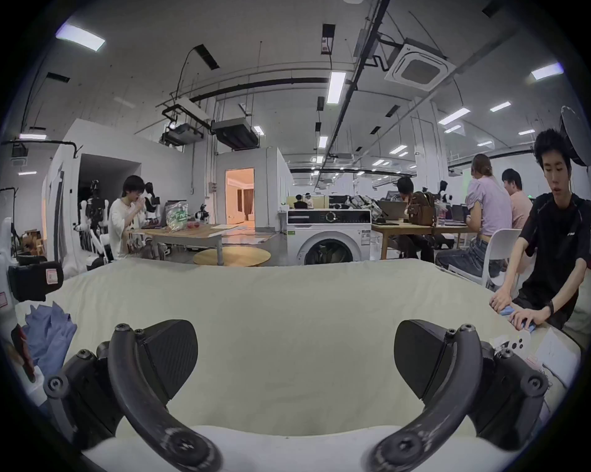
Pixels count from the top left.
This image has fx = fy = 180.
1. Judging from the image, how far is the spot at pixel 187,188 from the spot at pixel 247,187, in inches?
88.3 in.
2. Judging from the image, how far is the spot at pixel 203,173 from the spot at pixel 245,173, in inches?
62.0 in.
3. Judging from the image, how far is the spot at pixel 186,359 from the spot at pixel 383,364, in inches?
13.0 in.
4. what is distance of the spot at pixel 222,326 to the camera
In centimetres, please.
38.0 cm.
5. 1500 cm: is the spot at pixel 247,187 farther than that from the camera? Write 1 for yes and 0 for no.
0
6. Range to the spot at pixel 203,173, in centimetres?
523.9 cm.
